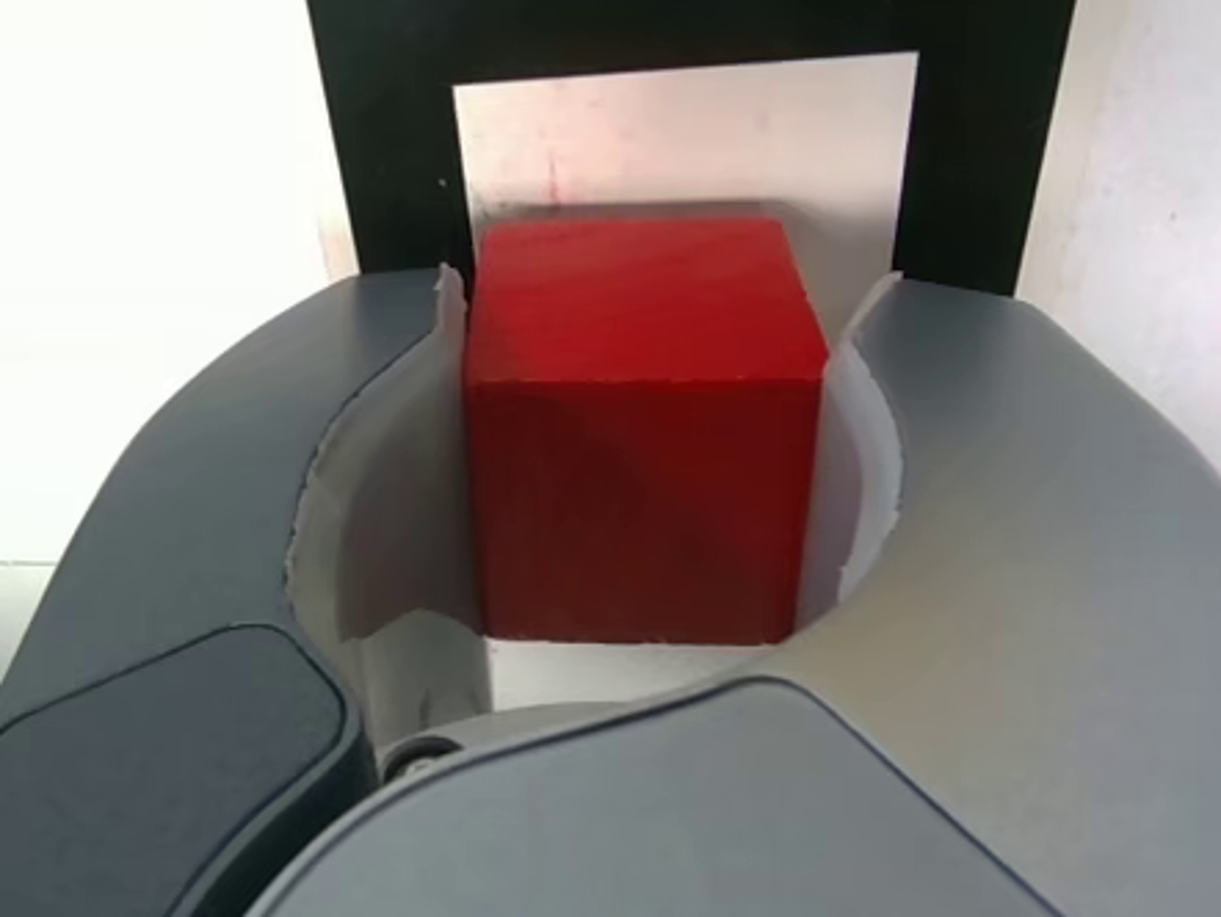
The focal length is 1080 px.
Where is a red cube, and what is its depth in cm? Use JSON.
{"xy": [642, 379], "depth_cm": 11.6}
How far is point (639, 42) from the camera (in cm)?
14.2
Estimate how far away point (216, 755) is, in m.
0.07
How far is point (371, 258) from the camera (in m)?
0.17
